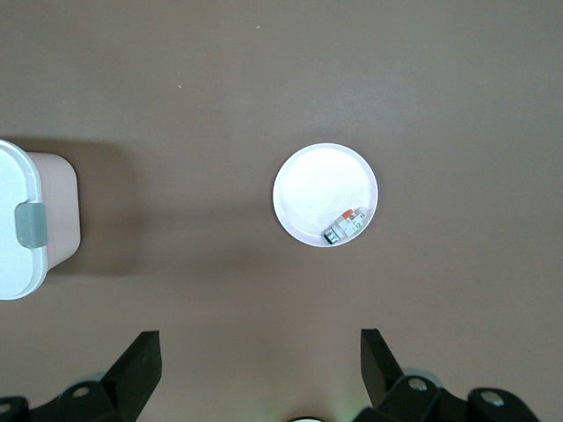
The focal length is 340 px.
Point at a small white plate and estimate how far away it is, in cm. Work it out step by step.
Position in the image: (325, 180)
Endpoints: (273, 195), (377, 195)
Apparent size = 377 − 273 = 104 px
Physical size ≈ 18.5 cm
Depth = focal length × physical size ÷ apparent size = 340 × 18.5 ÷ 104 = 60.5 cm
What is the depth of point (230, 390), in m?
0.690
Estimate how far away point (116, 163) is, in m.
0.615
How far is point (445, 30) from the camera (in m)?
0.559
